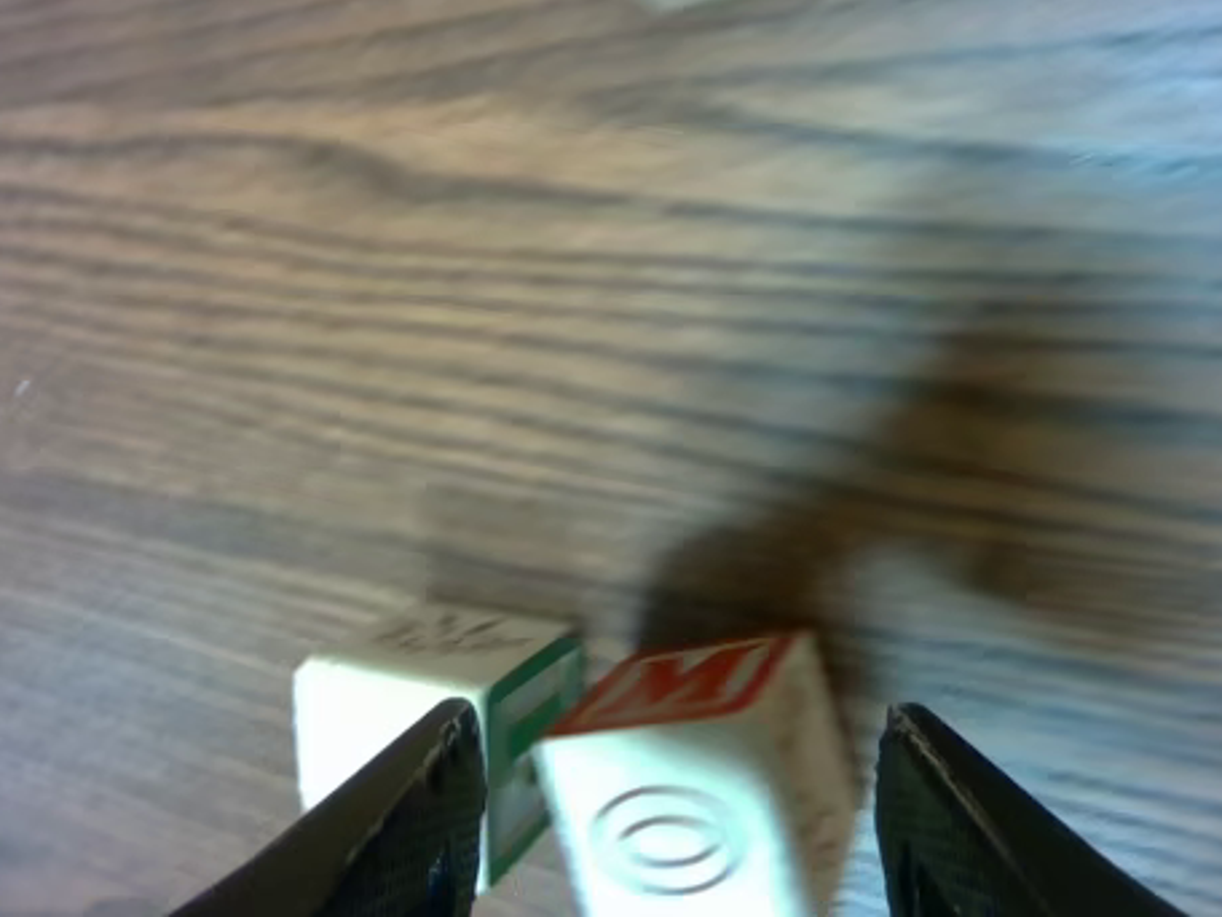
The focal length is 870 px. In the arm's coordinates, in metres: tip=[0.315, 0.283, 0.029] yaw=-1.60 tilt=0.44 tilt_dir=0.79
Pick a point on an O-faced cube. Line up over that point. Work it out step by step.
O-faced cube: at (698, 781)
Where the gripper would land: (690, 726)
Error right in the image ≈ 0.001 m
Error up in the image ≈ -0.006 m
Image right, in the arm's axes = (cos(yaw), sin(yaw)) = (cos(-1.60), sin(-1.60)) = (-0.029, -1.000)
Image up, in the arm's axes = (-sin(yaw), cos(yaw)) = (1.000, -0.029)
Move = error right × image right + error up × image up = 0.001 × (-0.029, -1.000) + (-0.006) × (1.000, -0.029) = (-0.006, -0.001) m
New position = tip + move = (0.315, 0.283) + (-0.006, -0.001) = (0.309, 0.282) m
Length of the move = √((-0.006)² + (-0.001)²) = 0.006 m
Lined up already (within 0.02 m)? 0.006 < 0.02, so yes
